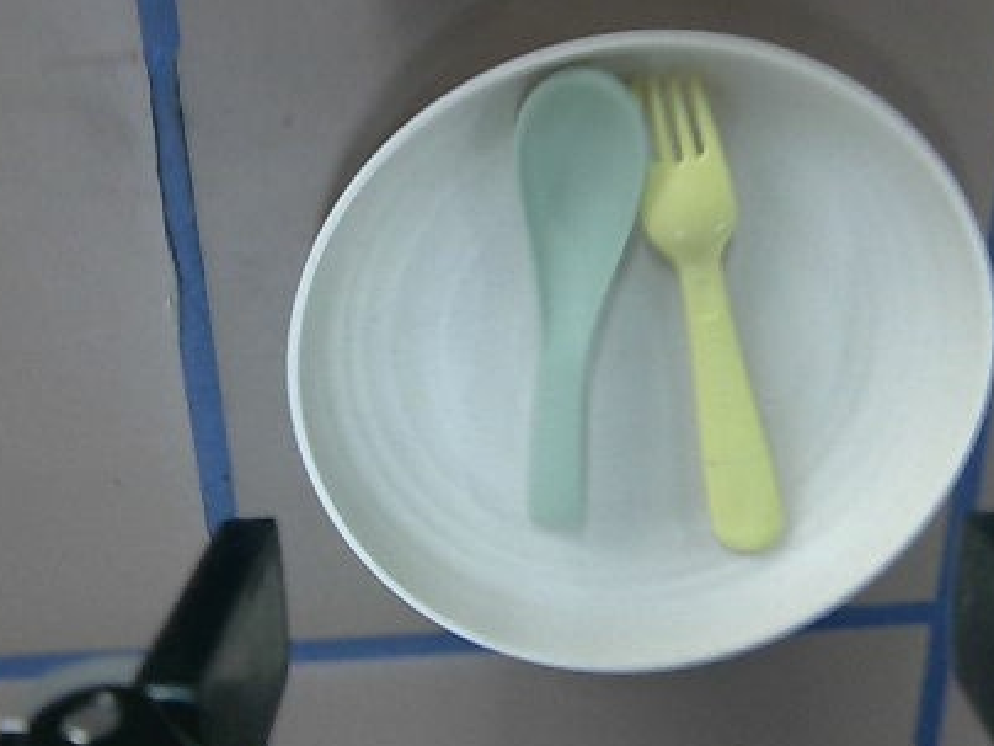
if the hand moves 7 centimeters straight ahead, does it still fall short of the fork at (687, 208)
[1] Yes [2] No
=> 1
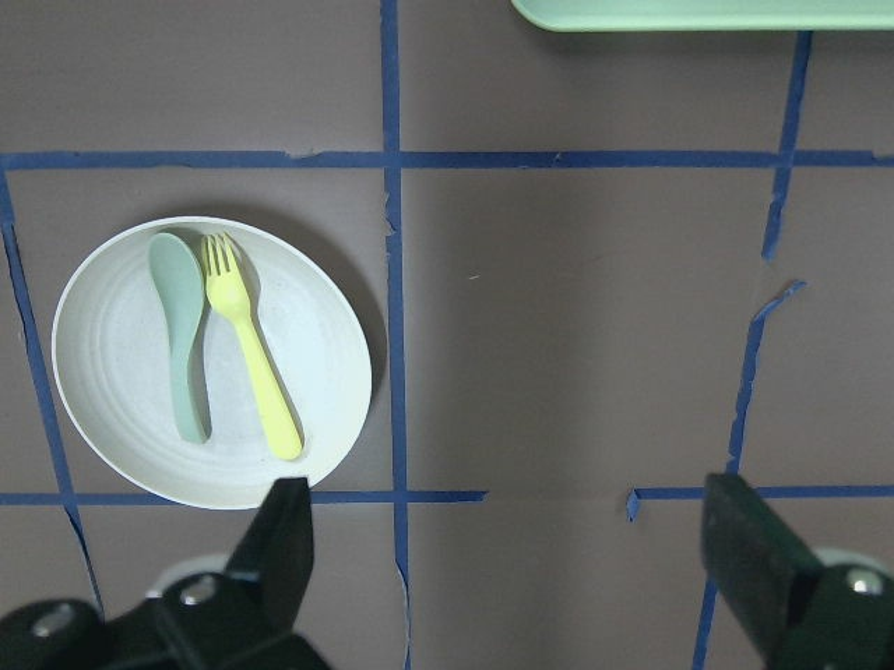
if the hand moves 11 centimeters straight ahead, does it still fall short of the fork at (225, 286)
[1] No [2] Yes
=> 2
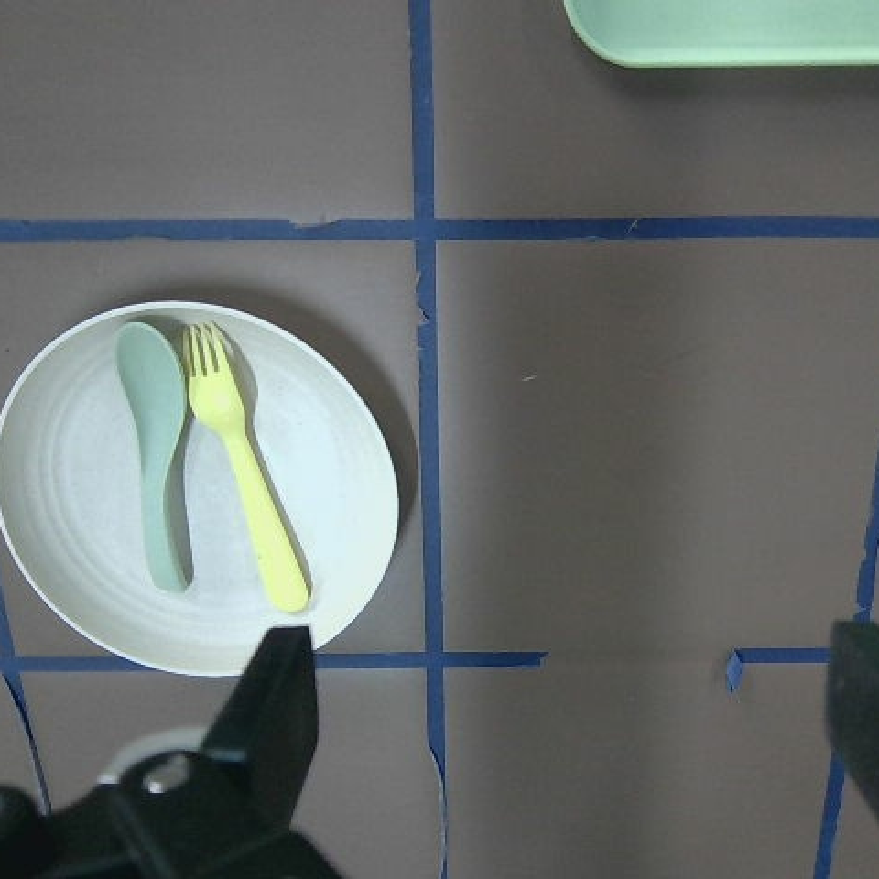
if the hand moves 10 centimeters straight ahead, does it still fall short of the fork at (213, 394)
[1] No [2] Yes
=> 2
